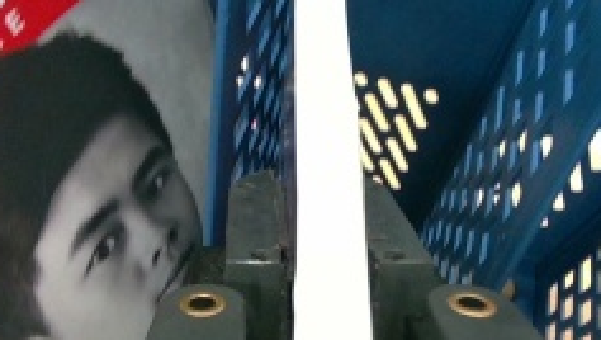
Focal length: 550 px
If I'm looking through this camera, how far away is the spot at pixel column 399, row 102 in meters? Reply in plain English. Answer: Approximately 0.265 m.
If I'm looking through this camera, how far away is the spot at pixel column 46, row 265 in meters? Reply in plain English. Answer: Approximately 0.181 m.
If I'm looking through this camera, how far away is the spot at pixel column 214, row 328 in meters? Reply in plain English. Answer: Approximately 0.064 m.
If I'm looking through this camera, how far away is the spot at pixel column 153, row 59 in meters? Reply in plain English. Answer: Approximately 0.207 m.
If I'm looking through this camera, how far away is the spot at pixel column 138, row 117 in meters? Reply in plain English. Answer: Approximately 0.207 m.
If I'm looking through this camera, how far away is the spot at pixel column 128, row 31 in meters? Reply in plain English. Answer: Approximately 0.193 m.
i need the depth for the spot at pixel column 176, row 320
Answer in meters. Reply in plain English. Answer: Roughly 0.065 m from the viewpoint.
